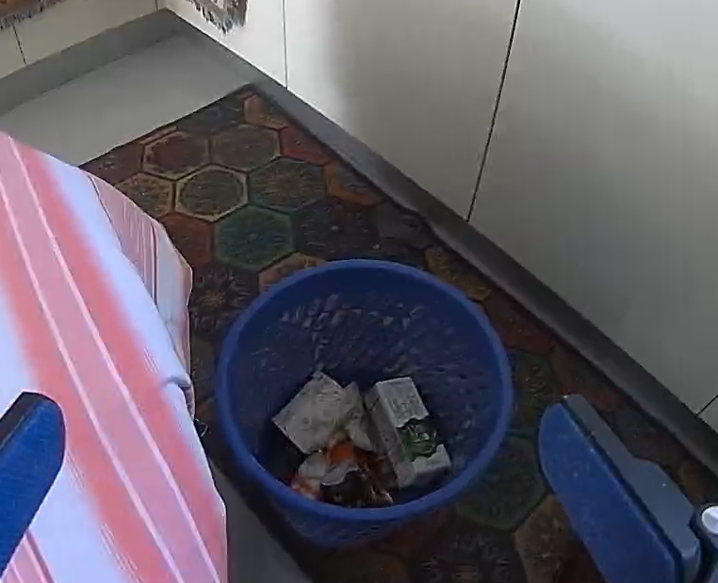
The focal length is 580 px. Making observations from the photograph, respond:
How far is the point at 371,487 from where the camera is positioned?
0.605 m

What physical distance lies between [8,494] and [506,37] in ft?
1.981

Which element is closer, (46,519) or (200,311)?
(46,519)

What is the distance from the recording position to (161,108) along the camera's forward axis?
1.062 metres

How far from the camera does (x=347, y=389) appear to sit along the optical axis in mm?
683

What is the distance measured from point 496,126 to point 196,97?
688mm

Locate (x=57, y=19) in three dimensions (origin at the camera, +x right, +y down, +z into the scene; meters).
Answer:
(-0.607, -0.545, 0.962)

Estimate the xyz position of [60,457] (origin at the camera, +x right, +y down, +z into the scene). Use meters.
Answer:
(-0.059, 0.035, 0.103)

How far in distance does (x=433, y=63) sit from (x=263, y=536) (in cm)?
60.5

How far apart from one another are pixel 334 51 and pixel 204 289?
0.398 m

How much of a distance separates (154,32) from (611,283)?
1.084 meters

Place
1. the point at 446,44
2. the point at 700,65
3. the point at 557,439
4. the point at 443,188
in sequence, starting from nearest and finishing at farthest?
the point at 557,439 < the point at 700,65 < the point at 446,44 < the point at 443,188

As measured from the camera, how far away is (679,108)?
44.9cm

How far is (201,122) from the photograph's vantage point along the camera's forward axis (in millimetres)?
1038

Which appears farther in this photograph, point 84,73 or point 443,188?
point 84,73

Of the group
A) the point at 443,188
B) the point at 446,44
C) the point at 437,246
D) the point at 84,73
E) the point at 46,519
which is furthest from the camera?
the point at 84,73

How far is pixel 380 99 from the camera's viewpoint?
2.559 feet

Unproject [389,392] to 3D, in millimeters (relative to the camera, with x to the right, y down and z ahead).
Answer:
(35, 112, 636)

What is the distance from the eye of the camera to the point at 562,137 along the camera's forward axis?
0.579 m

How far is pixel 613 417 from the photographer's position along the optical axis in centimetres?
73.4

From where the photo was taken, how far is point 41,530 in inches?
7.41

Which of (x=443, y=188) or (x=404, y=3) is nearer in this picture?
(x=404, y=3)

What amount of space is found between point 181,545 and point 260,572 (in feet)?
1.529
